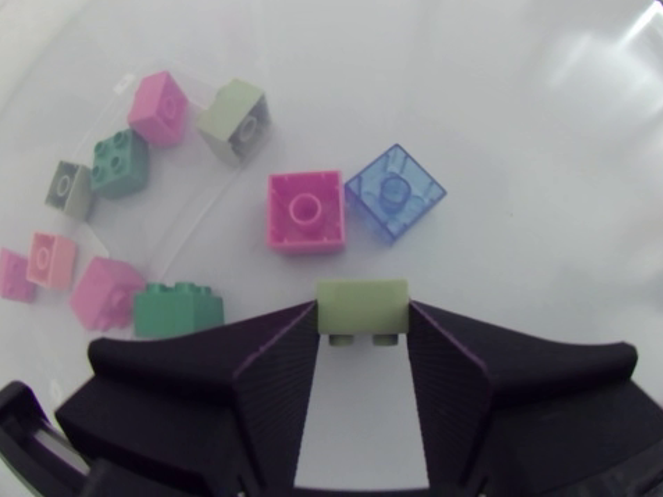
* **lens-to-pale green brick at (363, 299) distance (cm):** 10
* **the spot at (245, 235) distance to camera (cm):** 15
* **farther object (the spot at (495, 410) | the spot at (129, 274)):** spot at (129, 274)
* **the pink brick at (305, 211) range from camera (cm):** 13
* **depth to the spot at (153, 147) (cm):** 17
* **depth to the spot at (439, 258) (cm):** 14
